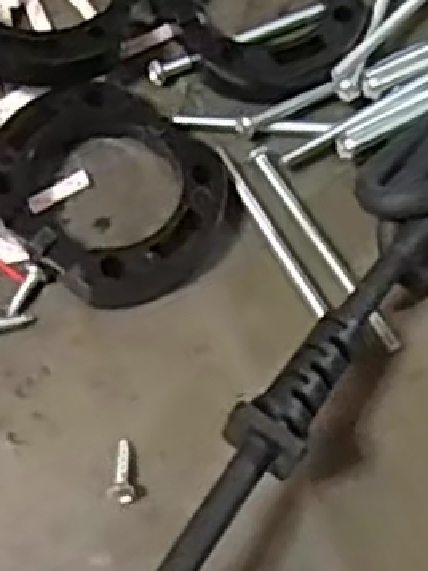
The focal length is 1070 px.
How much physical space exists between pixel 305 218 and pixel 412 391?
0.05m

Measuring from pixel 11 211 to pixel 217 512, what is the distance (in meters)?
0.09

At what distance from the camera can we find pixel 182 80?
285 millimetres

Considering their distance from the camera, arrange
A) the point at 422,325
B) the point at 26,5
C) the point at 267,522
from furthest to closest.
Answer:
the point at 26,5 → the point at 422,325 → the point at 267,522

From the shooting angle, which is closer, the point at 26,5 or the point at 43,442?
the point at 43,442

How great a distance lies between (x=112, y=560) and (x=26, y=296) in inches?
2.52

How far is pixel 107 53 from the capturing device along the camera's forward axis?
10.68 inches

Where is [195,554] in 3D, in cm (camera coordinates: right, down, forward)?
(-0.3, 5.0, 20.5)

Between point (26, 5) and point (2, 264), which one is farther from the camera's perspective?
point (26, 5)

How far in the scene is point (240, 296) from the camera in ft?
0.85

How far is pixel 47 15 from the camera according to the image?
29.1 cm

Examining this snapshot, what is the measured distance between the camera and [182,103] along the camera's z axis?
28.2cm

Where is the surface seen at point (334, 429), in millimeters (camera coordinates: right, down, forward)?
(27, 33, 245)

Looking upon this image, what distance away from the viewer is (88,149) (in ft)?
0.90

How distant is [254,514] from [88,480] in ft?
0.12

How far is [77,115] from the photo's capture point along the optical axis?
0.27 m

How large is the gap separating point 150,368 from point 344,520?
56 mm

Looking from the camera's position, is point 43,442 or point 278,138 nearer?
point 43,442

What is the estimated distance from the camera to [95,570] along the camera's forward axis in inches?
9.18

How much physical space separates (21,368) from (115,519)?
0.135 ft

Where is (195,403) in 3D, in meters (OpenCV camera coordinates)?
(-0.004, 0.027, 0.247)

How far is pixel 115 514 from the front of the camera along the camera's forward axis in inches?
9.33

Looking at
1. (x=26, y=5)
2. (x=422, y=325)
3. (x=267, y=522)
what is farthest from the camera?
(x=26, y=5)
